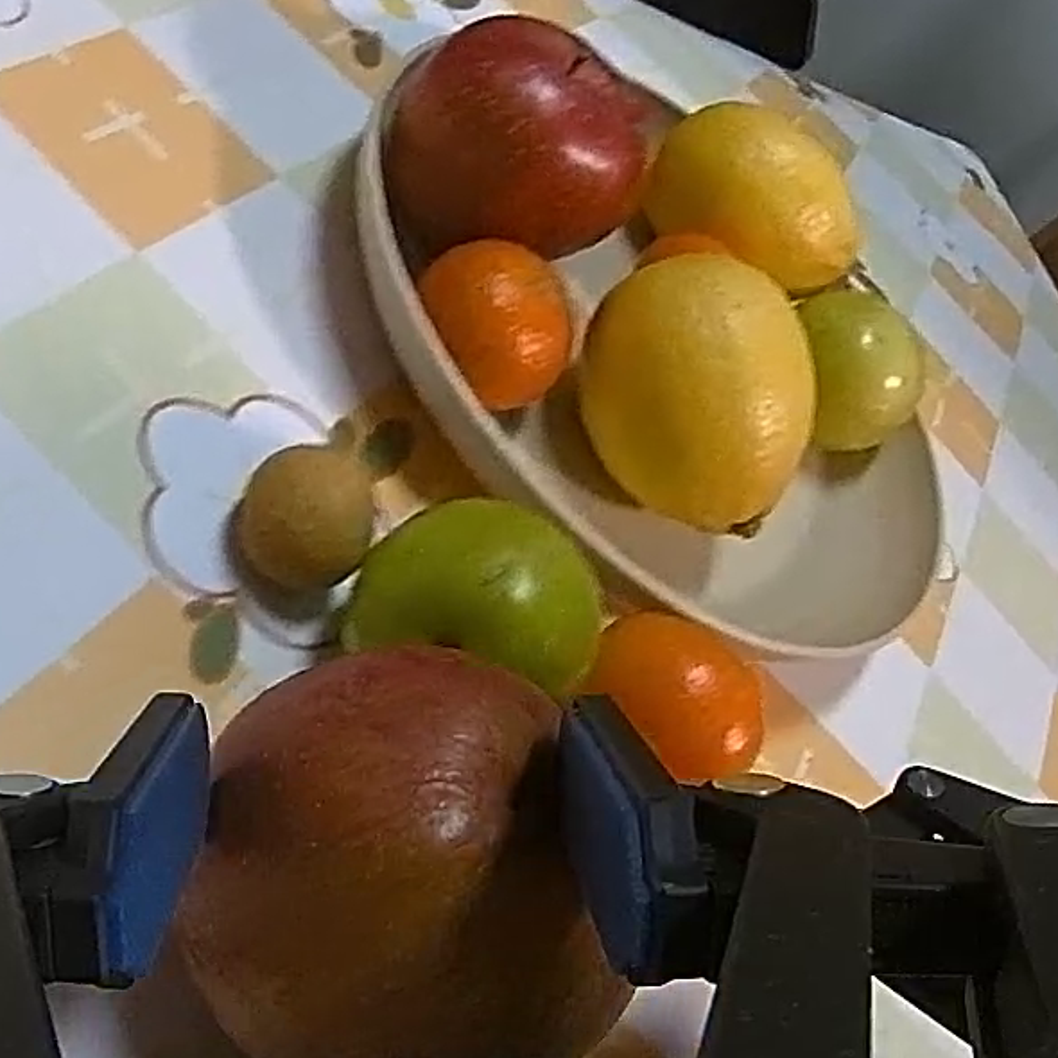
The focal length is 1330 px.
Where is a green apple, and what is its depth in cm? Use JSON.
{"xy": [472, 601], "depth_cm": 22.0}
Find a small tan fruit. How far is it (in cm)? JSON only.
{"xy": [302, 524], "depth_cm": 23.5}
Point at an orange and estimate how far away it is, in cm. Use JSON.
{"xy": [684, 691], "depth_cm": 25.0}
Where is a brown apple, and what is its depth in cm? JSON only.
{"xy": [406, 879], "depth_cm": 14.1}
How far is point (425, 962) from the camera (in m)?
0.139
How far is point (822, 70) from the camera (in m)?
1.468
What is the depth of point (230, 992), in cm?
14.9
